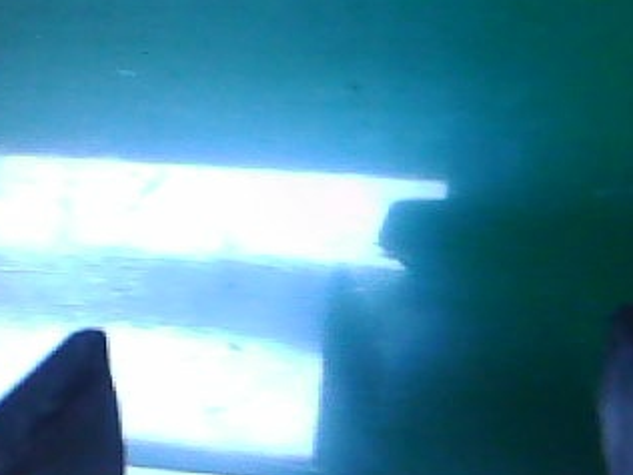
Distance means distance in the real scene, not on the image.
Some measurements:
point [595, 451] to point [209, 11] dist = 131mm
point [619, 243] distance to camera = 217mm
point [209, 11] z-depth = 229mm
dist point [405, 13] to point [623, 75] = 51mm
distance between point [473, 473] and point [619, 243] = 59mm
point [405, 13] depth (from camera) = 223mm
